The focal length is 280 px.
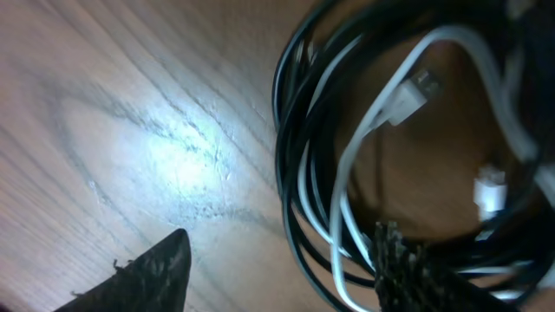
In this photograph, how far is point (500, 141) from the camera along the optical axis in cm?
13.4

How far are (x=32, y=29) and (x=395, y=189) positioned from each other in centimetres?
20.1

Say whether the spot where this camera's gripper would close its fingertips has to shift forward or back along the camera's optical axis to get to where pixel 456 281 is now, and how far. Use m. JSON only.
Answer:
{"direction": "back", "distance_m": 0.033}

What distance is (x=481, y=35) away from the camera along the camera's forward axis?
12.2 centimetres

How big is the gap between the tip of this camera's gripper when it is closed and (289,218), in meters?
0.054

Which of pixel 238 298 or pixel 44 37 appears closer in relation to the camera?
pixel 44 37

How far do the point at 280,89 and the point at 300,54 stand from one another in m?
0.019

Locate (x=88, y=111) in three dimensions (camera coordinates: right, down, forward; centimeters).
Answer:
(-10.1, -2.3, 15.0)

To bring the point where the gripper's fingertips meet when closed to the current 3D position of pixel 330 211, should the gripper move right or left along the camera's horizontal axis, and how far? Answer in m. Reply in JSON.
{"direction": "right", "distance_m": 0.029}

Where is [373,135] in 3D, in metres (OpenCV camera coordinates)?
(0.049, -0.009, 0.139)

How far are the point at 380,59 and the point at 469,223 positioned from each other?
99mm

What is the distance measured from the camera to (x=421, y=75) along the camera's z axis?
0.423 ft

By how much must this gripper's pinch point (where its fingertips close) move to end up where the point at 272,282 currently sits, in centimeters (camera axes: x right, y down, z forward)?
(-0.1, 4.3, 7.6)

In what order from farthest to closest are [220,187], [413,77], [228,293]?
[228,293]
[220,187]
[413,77]

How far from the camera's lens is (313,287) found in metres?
0.163

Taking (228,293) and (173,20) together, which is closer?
(173,20)

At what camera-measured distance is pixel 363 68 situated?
0.130 meters

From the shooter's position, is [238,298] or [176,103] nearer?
[176,103]

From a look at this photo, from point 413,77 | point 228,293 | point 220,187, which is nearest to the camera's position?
point 413,77

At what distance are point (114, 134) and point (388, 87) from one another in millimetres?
144

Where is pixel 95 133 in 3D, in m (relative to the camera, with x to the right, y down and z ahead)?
(-0.098, -0.012, 0.154)

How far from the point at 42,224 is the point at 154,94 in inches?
4.63

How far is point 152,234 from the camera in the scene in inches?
6.66

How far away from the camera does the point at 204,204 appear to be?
0.524 feet

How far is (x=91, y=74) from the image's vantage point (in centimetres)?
14.4

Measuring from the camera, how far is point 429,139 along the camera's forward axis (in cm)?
13.7
